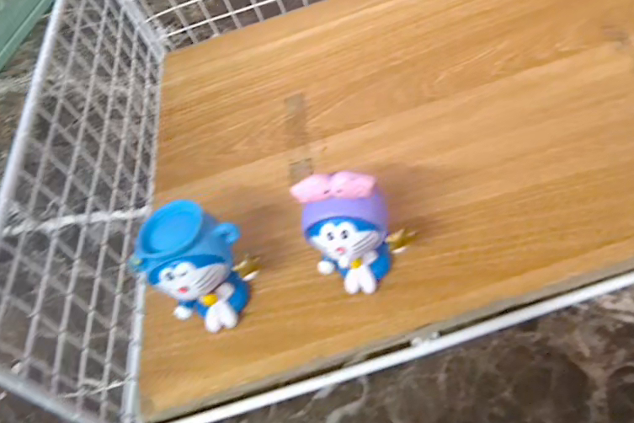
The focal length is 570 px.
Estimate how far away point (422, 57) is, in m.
0.273
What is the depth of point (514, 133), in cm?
23.7
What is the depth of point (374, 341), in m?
0.199
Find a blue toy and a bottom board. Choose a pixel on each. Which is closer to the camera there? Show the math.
Blue toy: pixel (181, 253), depth ~ 18.3 cm
Bottom board: pixel (585, 105), depth ~ 23.7 cm
Depths: 18.3 < 23.7
Closer to the camera: blue toy
